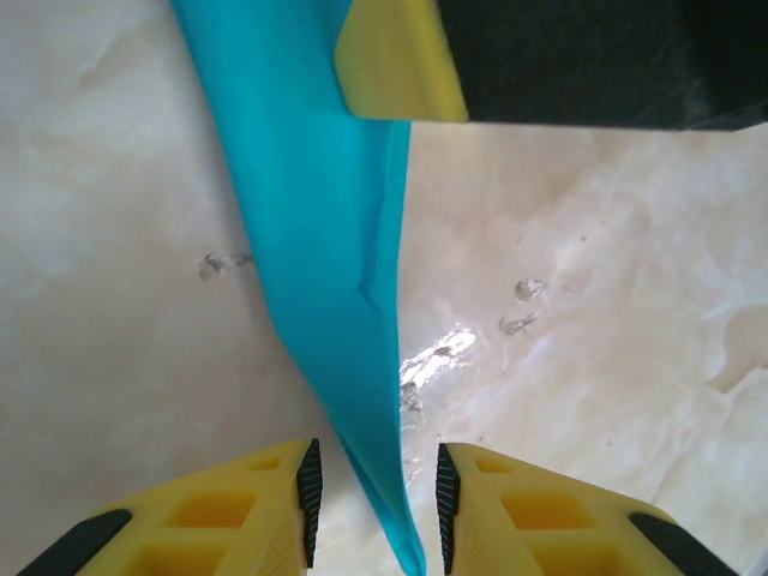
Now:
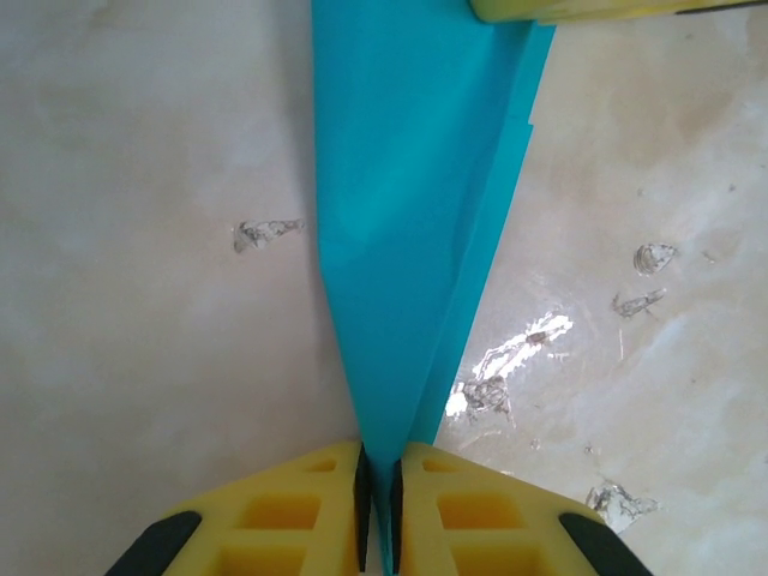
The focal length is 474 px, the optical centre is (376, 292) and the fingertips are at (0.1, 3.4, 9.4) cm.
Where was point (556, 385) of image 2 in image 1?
[456, 389]
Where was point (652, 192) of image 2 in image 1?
[528, 240]
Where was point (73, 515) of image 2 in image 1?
[40, 511]
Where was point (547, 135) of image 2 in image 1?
[451, 192]
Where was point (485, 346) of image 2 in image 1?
[402, 357]
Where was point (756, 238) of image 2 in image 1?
[600, 277]
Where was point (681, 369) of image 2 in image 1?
[548, 375]
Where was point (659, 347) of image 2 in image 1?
[532, 358]
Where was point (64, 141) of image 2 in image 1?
[52, 178]
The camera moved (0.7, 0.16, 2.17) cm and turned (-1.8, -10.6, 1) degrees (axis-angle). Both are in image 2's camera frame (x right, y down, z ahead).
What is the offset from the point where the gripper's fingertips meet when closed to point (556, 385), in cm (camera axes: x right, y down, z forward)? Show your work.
Match in image 1: (456, 389)
Lens distortion: small
With the camera's turn undone = (456, 389) rotated by (1.8, 10.6, -1) degrees = (551, 376)
Parallax in y = 376 − 385 = -9 px, too small to triangulate
Depth ≈ 10.0 cm
Right of the camera = (x − centre x) × depth / focal length = (556 − 376) × 10.0 / 474 = 3.8 cm
Down from the camera = (y − centre y) × depth / focal length = (385 − 292) × 10.0 / 474 = 2.0 cm
Offset = (right, down, depth) − fingertips = (3.8, 2.0, 10.0) − (0.1, 3.4, 9.4) = (3.7, -1.4, 0.6) cm
Would closing now pinch that exact spot? maybe
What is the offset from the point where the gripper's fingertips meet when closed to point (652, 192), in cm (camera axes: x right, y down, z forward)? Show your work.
Match in image 1: (528, 240)
Lens distortion: small
With the camera's turn undone = (528, 240) rotated by (1.8, 10.6, -1) degrees = (632, 216)
Parallax in y = 216 − 192 = 24 px
Pixels from centre = 216 − 292 = -76 px
Depth = (focal length × move down − pixels from centre × move ahead) / parallax = (474 × 0.16 − (-76) × 2.17) / 24 = (75.84 − (-164.92)) / 24 = 240.76 / 24 = 10.0 cm
Right of the camera = (x − centre x) × depth / focal length = (652 − 376) × 10.0 / 474 = 5.8 cm
Down from the camera = (y − centre y) × depth / focal length = (192 − 292) × 10.0 / 474 = -2.1 cm
Offset = (right, down, depth) − fingertips = (5.8, -2.1, 10.0) − (0.1, 3.4, 9.4) = (5.7, -5.5, 0.6) cm
Would closing now pinch that exact spot? no
